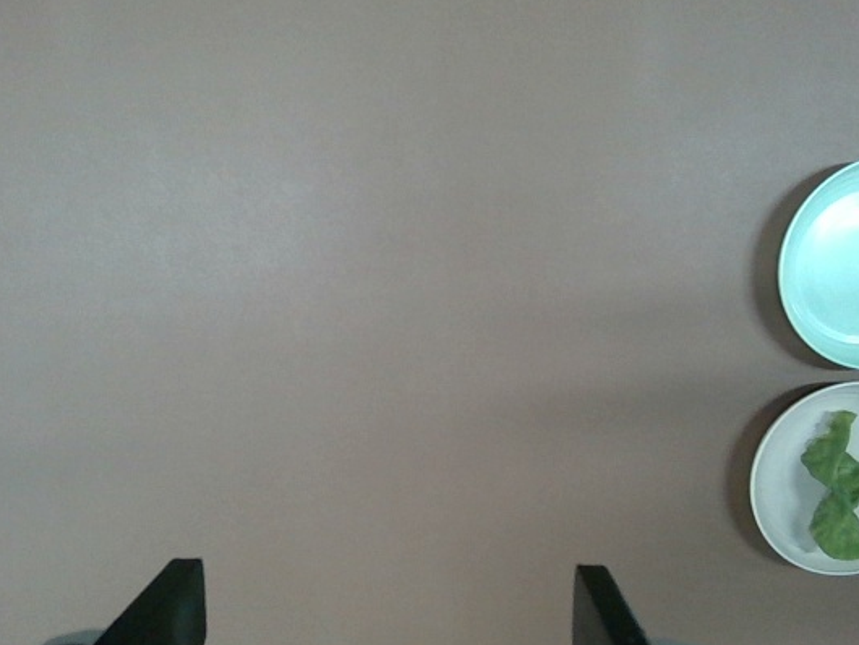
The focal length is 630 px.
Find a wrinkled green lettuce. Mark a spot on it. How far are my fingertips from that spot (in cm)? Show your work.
Where the fingertips would meet: at (390, 596), depth ≈ 16.4 cm
Wrinkled green lettuce: at (848, 477), depth ≈ 60.6 cm
Forward = object depth - fingertip depth = 60.6 - 16.4 = 44.2 cm
Right of the fingertips ≈ 41.8 cm
Down from the fingertips ≈ 5.3 cm
Total distance = √(forward² + right² + down²) = √(44.2² + 41.8² + 5.3²) = 61.1 cm
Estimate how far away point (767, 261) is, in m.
0.60
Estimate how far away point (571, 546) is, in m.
0.65
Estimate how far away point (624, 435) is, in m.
0.63
